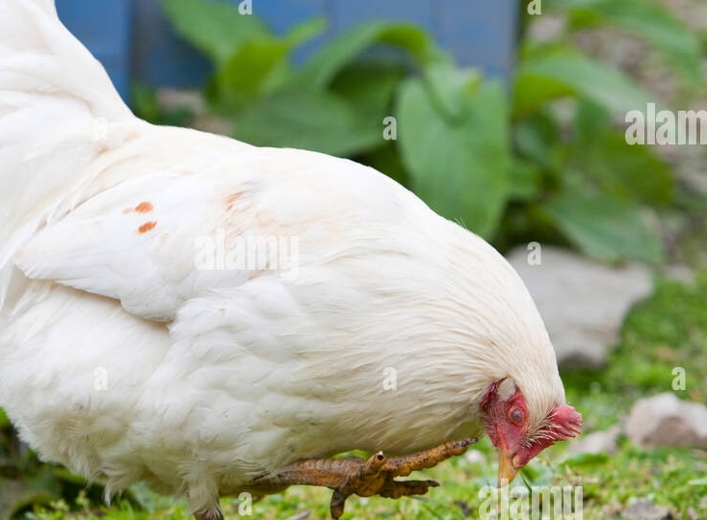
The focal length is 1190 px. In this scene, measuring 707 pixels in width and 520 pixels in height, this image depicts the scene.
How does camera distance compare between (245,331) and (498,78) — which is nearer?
(245,331)

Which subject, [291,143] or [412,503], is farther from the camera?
[291,143]

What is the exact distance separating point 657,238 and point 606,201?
35cm

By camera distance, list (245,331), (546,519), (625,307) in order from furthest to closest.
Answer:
(625,307) → (546,519) → (245,331)

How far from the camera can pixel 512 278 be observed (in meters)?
3.47

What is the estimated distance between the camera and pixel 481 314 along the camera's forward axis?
3.31m

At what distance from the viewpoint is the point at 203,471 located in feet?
11.2

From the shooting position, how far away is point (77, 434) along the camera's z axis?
343cm

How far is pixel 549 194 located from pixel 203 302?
14.0 ft

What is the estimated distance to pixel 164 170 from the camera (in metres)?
3.59

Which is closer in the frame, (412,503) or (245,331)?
(245,331)

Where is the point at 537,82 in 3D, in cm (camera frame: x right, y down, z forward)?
(102, -98, 673)

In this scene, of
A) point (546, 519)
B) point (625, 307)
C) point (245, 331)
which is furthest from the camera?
point (625, 307)

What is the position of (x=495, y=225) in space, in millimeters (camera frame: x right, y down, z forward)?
(752, -180, 6420)

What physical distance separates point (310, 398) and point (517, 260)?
3703 mm

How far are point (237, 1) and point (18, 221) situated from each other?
349cm

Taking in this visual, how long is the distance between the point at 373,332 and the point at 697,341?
11.2ft

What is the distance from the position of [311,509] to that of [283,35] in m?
3.43

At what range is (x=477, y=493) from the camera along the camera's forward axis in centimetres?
446

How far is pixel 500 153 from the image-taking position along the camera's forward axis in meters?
6.16

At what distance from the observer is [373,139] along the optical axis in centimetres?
642

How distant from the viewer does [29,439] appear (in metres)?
3.58

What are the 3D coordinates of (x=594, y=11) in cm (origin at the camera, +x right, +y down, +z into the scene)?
(143, -149, 731)
